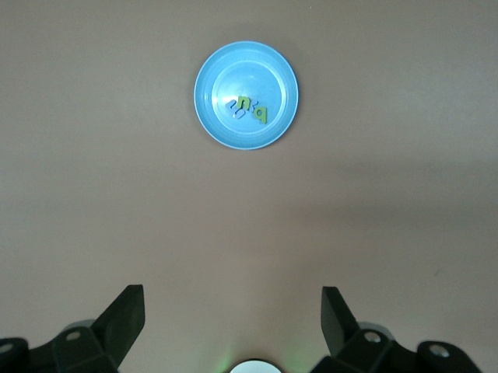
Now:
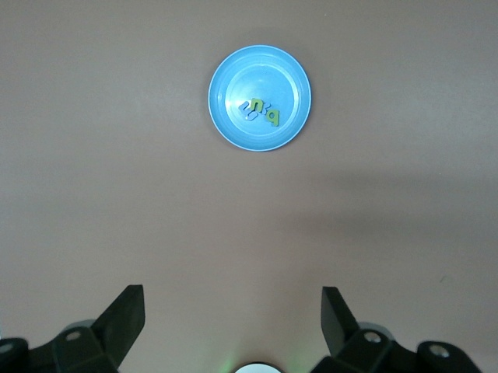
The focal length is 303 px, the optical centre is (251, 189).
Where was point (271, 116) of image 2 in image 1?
[258, 114]
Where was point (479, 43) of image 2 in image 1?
[470, 31]
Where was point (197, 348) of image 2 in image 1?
[194, 346]
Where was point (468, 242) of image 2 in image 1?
[463, 235]
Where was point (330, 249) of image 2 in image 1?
[323, 246]
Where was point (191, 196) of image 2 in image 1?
[182, 196]
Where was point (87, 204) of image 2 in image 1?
[79, 208]
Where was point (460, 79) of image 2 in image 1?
[451, 69]
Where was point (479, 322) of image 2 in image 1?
[475, 315]
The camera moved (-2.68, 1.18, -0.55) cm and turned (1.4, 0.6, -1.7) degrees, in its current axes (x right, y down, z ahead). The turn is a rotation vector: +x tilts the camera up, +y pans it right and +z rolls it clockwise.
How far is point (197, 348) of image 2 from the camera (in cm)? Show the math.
In image 1: (194, 346)
Lens distortion: small
With the camera's turn undone = (194, 346) rotated by (-1.4, -0.6, 1.7) degrees = (185, 354)
Shift in x = 185 - 197 = -12 px
Pixels from centre = 185 - 251 = -66 px
Depth = (focal length * move right - pixels from centre * move ahead) / shift = (303 * (-2.68) - (-66) * (-0.55)) / (-12) = (-812.04 - 36.3) / (-12) = -848.34 / (-12) = 70.7 cm
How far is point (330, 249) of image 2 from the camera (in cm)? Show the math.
In image 1: (323, 246)
Lens distortion: small
With the camera's turn undone = (323, 246) rotated by (-1.4, -0.6, 1.7) degrees = (318, 256)
Shift in x = 318 - 330 = -12 px
Pixels from centre = 318 - 251 = 67 px
Depth = (focal length * move right - pixels from centre * move ahead) / shift = (303 * (-2.68) - 67 * (-0.55)) / (-12) = (-812.04 - (-36.85)) / (-12) = -775.19 / (-12) = 64.6 cm
